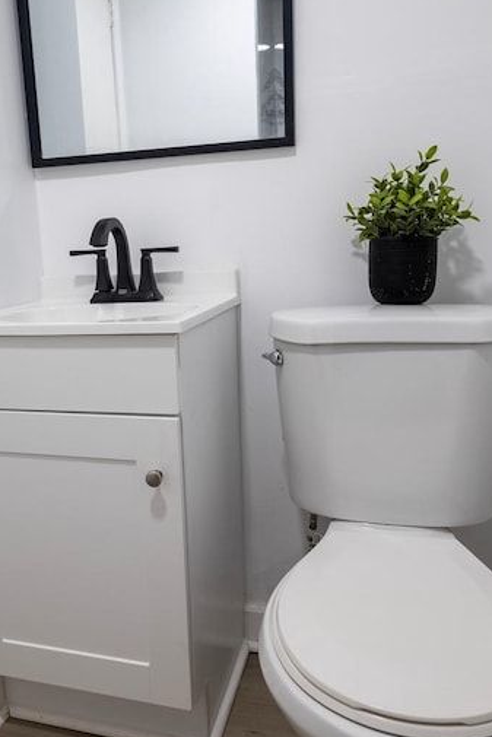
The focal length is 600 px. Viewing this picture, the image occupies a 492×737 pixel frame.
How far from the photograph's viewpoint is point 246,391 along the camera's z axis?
1.37 meters

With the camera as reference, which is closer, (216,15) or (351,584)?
(351,584)

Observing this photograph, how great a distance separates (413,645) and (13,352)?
0.72 m

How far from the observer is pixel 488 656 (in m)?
0.74

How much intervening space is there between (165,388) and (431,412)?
459mm

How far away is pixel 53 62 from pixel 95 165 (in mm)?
251

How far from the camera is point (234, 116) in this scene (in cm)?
125

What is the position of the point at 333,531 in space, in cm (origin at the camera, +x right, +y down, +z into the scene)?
(15, 28, 108)

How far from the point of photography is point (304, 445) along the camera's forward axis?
1.12m

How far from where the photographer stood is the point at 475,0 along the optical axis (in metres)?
1.15

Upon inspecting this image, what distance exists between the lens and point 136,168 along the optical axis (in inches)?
51.3

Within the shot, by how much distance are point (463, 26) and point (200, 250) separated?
0.65 metres

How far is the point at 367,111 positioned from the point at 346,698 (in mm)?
1031

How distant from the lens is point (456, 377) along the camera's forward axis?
3.45 ft

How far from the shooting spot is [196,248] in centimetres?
132

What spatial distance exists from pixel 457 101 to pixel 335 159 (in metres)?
0.24

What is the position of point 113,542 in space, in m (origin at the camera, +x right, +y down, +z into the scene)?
(-0.23, 0.29, 1.01)

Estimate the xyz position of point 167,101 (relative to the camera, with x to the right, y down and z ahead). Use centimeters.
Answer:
(-17, -58, 127)

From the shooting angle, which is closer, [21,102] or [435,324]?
[435,324]

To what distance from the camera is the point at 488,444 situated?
1088 millimetres

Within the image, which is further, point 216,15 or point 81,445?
point 216,15

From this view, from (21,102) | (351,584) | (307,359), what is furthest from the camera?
(21,102)

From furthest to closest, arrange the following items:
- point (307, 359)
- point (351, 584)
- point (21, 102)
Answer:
point (21, 102) → point (307, 359) → point (351, 584)
